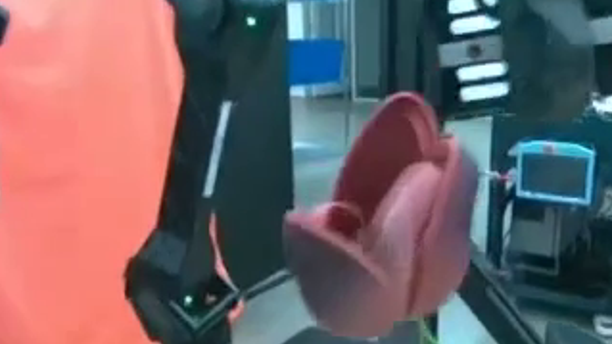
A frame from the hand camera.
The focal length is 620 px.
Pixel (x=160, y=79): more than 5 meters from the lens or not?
no
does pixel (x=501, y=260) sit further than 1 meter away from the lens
yes
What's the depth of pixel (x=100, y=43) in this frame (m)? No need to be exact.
2.2 meters
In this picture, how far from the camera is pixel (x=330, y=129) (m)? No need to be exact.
5.3 meters
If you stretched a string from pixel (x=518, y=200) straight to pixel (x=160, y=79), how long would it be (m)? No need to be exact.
1.5 meters
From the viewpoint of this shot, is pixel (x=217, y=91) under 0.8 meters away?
yes
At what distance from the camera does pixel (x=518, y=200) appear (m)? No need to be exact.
2.5 meters
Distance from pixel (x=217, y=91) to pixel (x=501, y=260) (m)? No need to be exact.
2.4 meters
